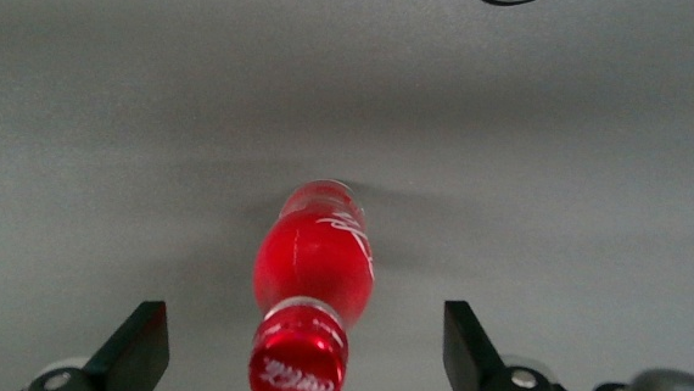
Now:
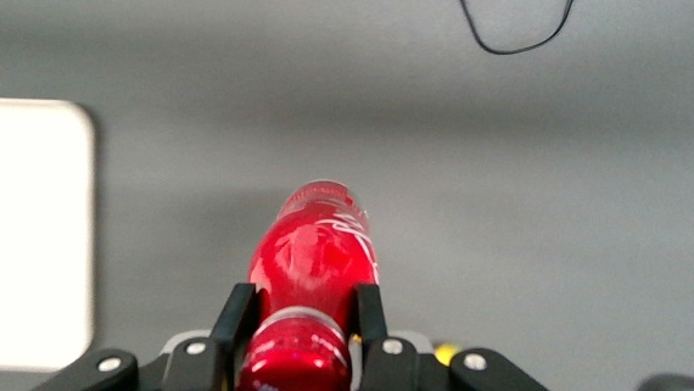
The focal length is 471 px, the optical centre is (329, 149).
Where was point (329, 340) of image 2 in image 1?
moved
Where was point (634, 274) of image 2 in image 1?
out of view
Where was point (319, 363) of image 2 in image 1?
moved
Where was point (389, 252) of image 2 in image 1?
hidden
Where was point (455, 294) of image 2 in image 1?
hidden
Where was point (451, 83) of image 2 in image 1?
[431, 57]
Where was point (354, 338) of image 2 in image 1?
moved
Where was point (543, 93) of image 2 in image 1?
[577, 62]
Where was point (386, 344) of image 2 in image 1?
on the gripper
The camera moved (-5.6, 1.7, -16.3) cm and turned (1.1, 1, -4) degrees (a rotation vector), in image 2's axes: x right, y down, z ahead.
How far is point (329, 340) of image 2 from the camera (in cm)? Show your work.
Same point in image 1: it moved, so can't triangulate
Depth by eye ≈ 11.6 cm
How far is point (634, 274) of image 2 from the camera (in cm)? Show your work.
Same point in image 1: out of view, so can't triangulate
Depth by eye ≈ 46.8 cm
